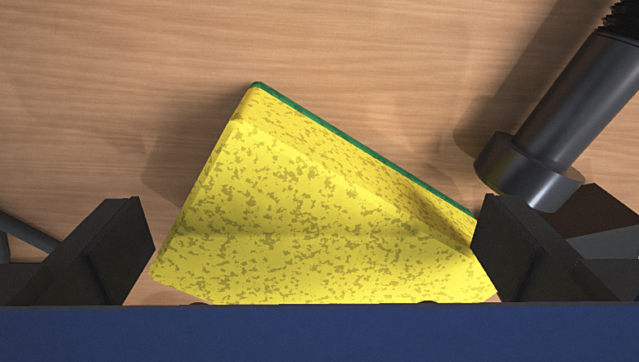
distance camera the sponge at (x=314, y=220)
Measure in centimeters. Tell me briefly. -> From where the picture was taken, the sponge at (x=314, y=220) is about 9.8 cm away.
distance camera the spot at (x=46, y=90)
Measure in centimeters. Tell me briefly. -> From where the picture was taken, the spot at (x=46, y=90) is about 11.4 cm away.
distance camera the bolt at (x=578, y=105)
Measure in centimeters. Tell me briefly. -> From where the picture was taken, the bolt at (x=578, y=105) is about 9.7 cm away.
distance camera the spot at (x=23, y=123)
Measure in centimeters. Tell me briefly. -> From where the picture was taken, the spot at (x=23, y=123) is about 12.0 cm away.
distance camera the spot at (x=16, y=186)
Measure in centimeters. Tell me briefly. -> From where the picture was taken, the spot at (x=16, y=186) is about 13.6 cm away.
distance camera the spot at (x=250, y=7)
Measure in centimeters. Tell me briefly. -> From where the picture was taken, the spot at (x=250, y=7) is about 10.1 cm away.
